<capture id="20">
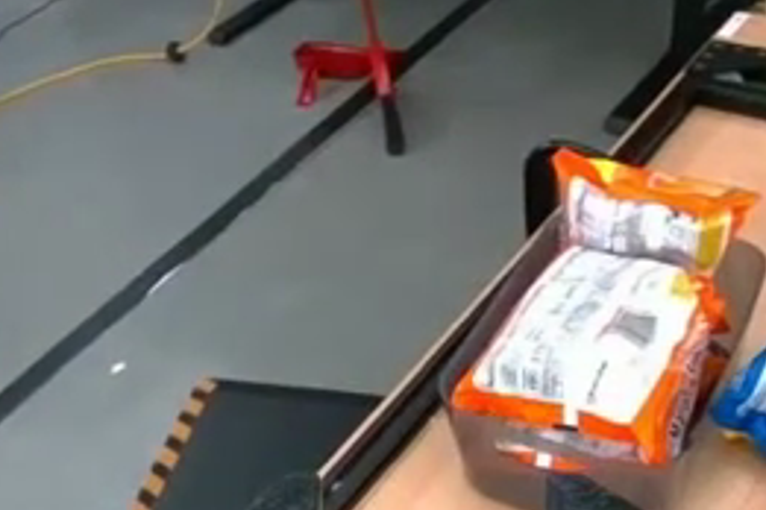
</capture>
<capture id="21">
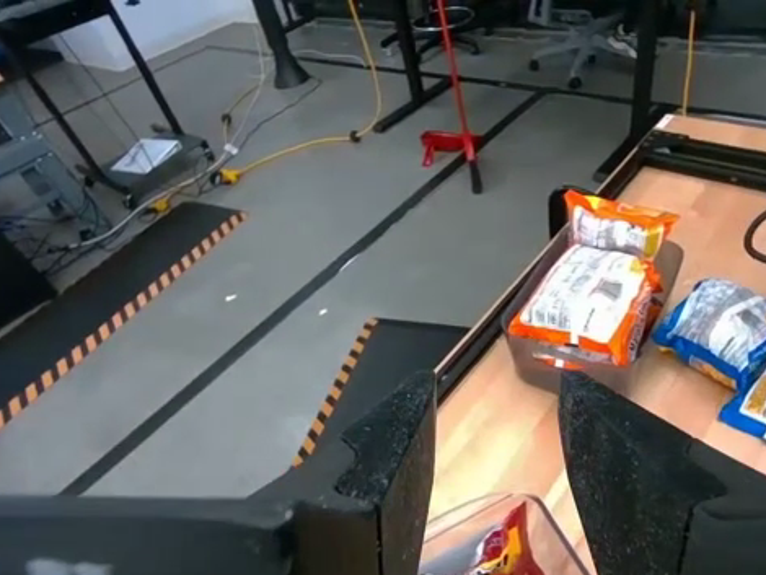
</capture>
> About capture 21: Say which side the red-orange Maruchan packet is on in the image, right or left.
Right
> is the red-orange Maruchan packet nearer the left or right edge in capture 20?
Right
